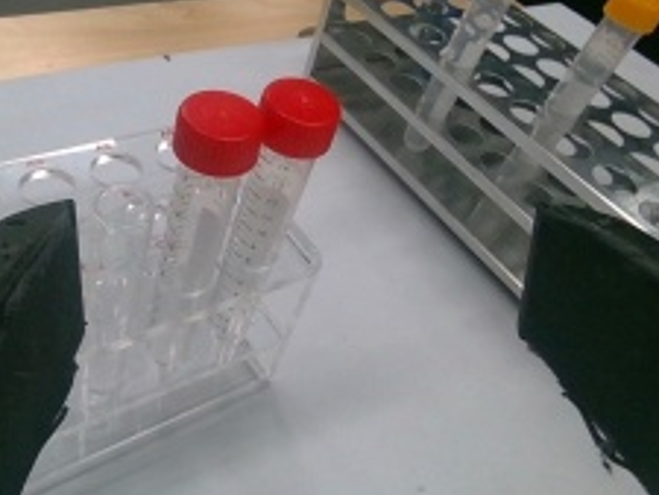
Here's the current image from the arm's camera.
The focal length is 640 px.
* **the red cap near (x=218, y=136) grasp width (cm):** 2.0
